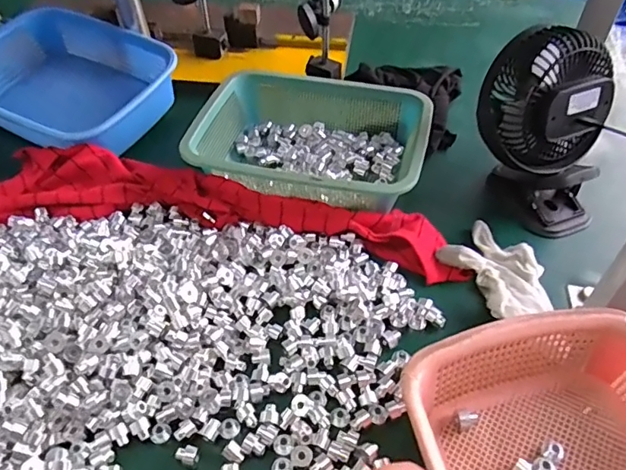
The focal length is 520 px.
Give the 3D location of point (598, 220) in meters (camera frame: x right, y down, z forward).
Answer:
(0.340, -0.017, 0.617)

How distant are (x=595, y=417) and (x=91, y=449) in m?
0.419

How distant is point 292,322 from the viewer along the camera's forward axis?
49.4 centimetres

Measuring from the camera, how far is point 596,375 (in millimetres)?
451

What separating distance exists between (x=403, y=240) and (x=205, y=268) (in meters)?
0.211

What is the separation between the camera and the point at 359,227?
1.830 feet

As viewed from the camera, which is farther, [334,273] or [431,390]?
[334,273]

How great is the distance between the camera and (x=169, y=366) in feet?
1.493

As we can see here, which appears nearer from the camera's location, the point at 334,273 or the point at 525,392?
the point at 525,392

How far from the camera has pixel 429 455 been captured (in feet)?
1.165

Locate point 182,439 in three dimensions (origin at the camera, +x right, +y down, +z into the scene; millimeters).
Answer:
(-107, 168, 427)

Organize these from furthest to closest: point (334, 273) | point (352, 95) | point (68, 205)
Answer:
1. point (352, 95)
2. point (68, 205)
3. point (334, 273)

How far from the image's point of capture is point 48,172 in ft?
2.000

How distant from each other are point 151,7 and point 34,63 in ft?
0.698

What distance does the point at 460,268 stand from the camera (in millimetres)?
537

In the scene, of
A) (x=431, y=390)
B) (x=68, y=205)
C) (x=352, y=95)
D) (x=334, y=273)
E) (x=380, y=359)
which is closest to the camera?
(x=431, y=390)

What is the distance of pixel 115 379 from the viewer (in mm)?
443

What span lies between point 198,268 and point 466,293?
0.275 metres

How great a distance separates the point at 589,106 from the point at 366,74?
31.7 centimetres

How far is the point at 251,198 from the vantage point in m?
0.570

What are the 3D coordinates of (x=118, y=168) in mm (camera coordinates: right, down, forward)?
(-230, -79, 613)

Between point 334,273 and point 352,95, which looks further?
point 352,95

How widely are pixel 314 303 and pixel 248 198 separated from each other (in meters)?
0.143
